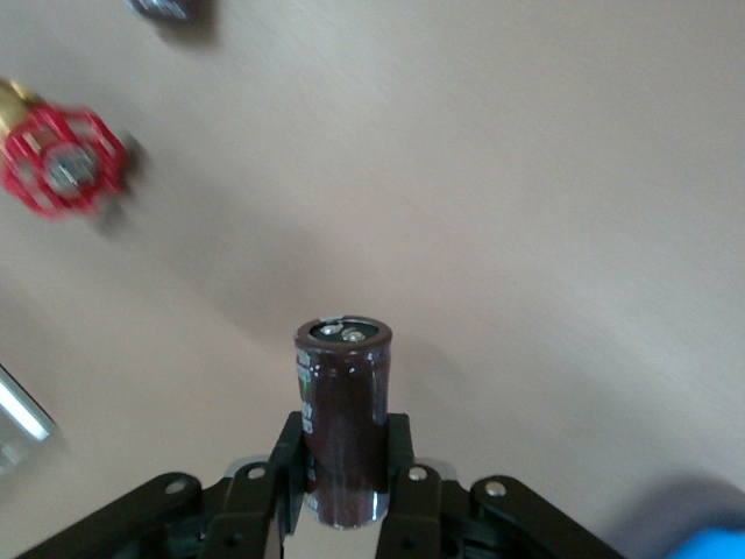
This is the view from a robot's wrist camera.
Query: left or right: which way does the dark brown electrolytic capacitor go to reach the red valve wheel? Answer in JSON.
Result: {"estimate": "left"}
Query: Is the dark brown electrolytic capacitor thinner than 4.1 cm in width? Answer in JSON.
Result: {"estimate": true}
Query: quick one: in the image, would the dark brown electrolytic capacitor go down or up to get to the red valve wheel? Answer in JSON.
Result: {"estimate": "up"}
